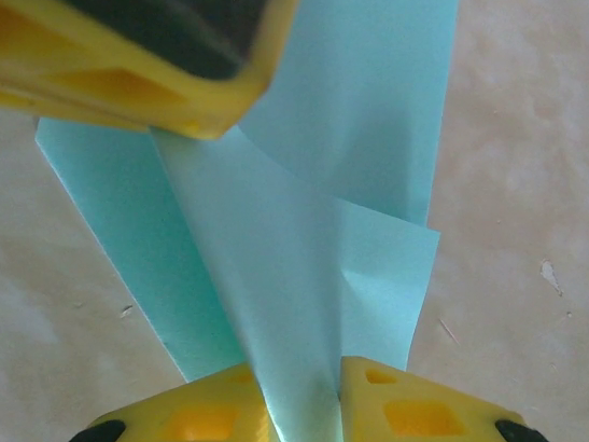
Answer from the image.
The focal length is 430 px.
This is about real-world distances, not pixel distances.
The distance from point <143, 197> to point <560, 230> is 127 mm.
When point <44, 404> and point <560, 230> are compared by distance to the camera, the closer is point <44, 404>.
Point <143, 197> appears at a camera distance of 96 mm.
